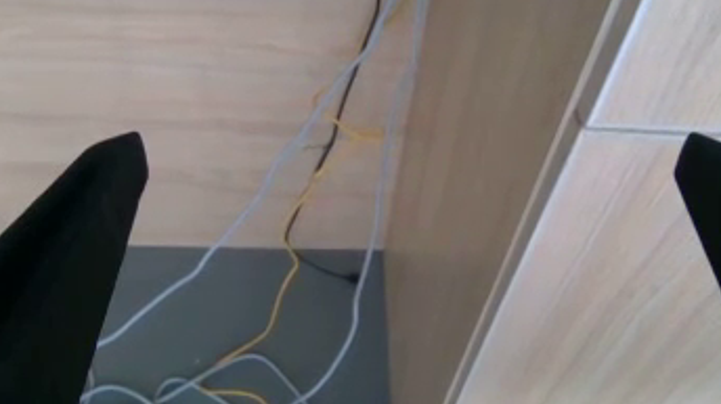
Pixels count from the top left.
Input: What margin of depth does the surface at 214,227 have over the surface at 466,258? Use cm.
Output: 58.1 centimeters
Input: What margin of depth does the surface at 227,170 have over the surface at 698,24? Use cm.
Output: 78.1 centimeters
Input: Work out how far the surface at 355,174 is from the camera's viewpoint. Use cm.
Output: 112.4 centimeters
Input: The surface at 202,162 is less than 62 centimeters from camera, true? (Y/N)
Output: N
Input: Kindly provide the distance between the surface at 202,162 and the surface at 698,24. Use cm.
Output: 87.2 centimeters
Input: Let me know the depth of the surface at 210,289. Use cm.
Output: 121.1 centimeters
